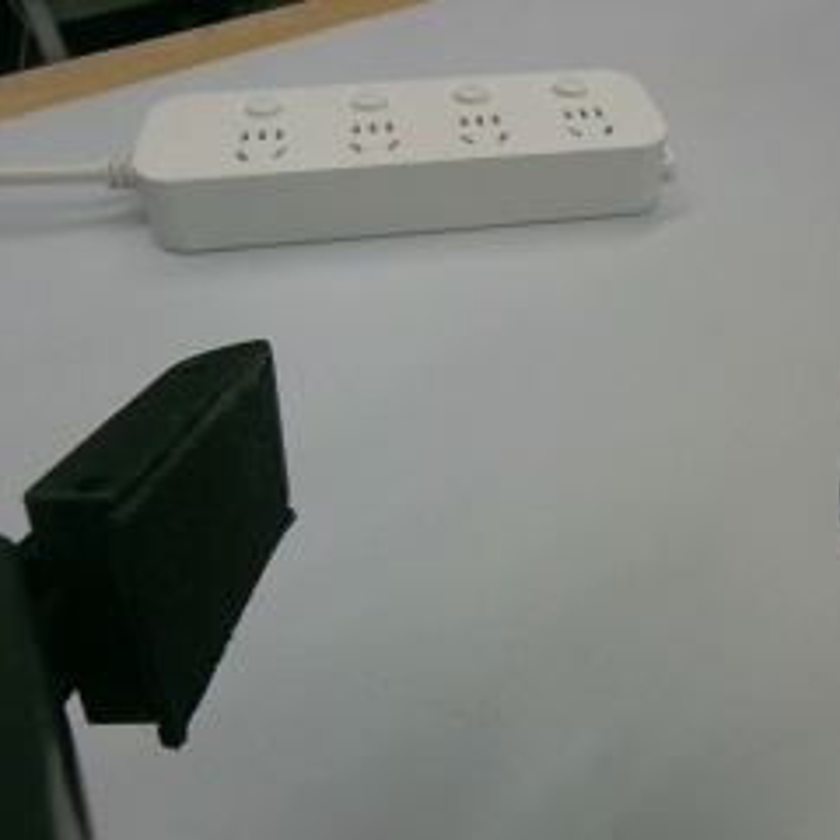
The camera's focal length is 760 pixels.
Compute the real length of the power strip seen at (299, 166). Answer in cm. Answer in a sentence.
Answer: It's about 20.0 centimeters long.
